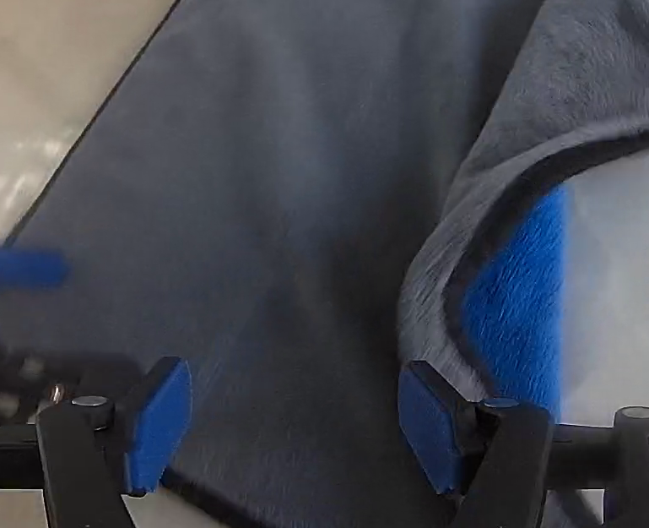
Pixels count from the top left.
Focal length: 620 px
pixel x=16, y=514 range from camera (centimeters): 23
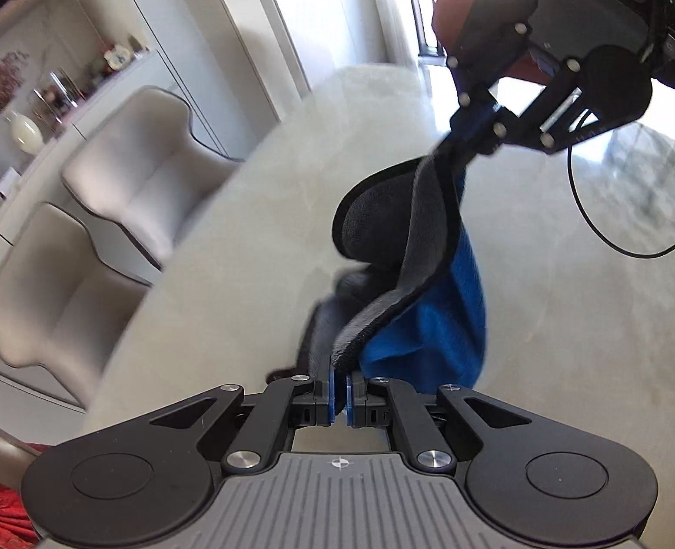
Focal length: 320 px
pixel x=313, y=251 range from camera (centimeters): 37
